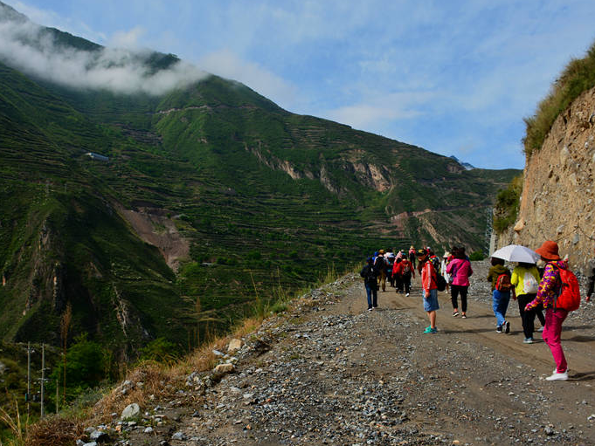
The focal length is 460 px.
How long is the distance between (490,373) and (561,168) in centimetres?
1647

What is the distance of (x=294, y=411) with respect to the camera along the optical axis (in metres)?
6.53

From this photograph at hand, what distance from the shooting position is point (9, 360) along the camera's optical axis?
31249mm

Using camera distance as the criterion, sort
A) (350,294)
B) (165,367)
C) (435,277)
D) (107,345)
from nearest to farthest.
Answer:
(165,367), (435,277), (350,294), (107,345)

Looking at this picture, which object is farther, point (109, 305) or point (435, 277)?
point (109, 305)

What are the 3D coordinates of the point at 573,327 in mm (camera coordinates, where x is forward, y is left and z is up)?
(11207, -6510, -2503)

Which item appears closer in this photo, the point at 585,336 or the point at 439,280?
the point at 585,336

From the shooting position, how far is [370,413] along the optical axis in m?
6.28

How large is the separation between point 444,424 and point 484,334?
5.66 m

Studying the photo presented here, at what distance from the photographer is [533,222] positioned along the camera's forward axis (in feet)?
77.7

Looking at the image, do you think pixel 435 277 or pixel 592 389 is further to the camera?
pixel 435 277

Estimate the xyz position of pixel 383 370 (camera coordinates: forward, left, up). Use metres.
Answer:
(8.23, -1.52, -2.66)

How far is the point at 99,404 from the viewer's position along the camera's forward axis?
769 cm

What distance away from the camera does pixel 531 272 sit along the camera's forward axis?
10.1 m

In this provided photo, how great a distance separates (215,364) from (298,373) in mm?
1815

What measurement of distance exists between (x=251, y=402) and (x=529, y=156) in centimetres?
2540

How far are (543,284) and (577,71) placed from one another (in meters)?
17.7

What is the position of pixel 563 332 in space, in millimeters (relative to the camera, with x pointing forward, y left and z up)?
(10692, -5986, -2511)

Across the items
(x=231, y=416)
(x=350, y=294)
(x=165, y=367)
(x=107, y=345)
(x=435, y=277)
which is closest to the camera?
(x=231, y=416)

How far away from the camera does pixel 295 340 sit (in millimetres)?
10571

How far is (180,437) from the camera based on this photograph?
5.96 metres

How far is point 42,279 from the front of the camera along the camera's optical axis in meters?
73.6

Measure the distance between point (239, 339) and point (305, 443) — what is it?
5066 millimetres
